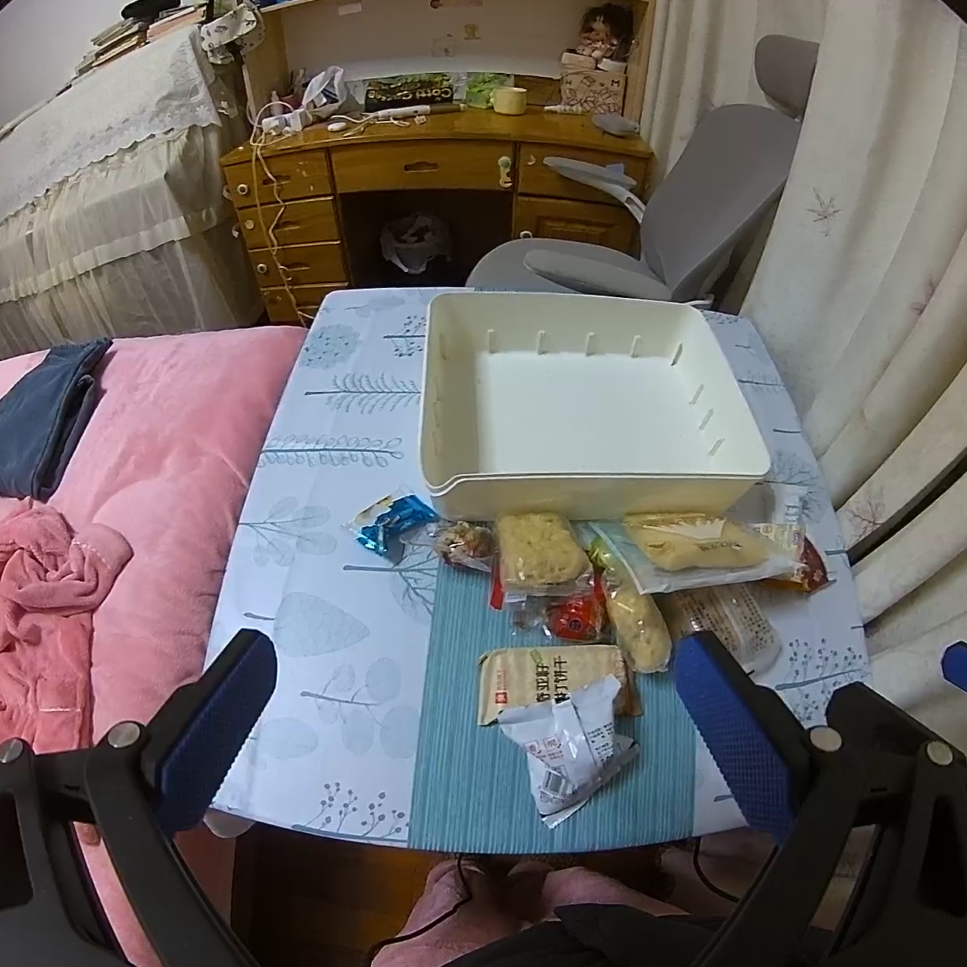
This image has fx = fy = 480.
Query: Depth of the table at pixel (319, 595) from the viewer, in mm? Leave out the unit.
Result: 408
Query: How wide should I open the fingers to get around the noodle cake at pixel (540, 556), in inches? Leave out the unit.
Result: 2.4
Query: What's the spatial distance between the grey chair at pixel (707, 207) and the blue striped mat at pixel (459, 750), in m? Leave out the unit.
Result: 0.900
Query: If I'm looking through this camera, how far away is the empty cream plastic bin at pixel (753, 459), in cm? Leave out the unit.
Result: 39.8
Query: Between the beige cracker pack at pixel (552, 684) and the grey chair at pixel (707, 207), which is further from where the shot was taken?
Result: grey chair
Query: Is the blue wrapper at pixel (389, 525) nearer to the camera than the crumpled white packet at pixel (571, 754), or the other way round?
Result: crumpled white packet
